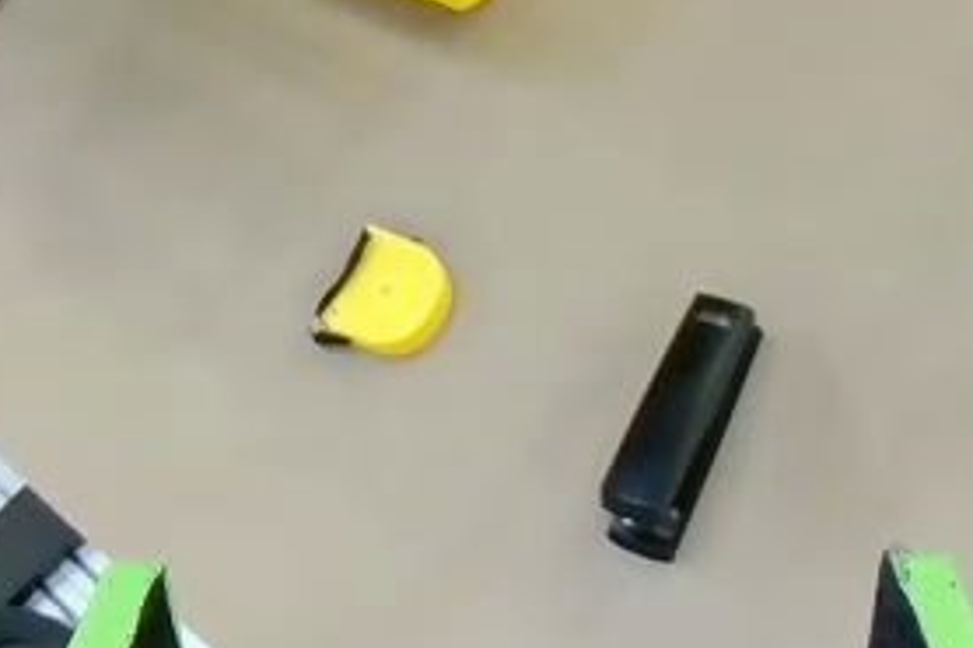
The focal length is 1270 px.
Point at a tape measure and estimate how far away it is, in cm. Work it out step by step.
Pixel: (383, 292)
Opposite edges: (337, 280), (450, 318)
Span in the image = √((450 − 337)² + (318 − 280)²) = 119 px
Actual span ≈ 6.1 cm
Depth = focal length × actual span ÷ span in the image = 1270 × 6.1 ÷ 119 = 65.1 cm
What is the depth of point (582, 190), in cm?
65.6
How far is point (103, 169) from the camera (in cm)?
75.0
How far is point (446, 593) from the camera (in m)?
0.57
